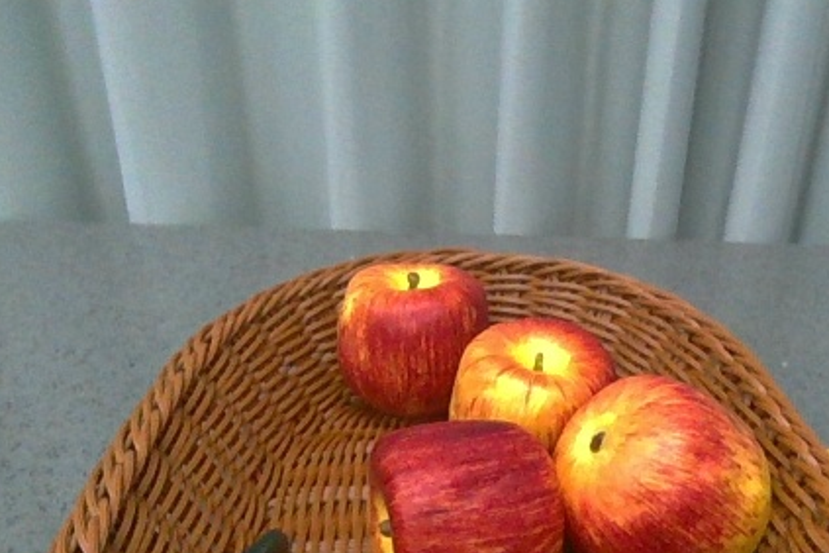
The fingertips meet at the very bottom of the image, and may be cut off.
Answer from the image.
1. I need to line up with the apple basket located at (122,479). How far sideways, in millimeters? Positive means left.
125
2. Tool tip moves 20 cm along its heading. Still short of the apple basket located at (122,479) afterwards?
No
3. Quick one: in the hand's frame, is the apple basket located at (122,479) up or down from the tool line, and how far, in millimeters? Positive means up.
-82
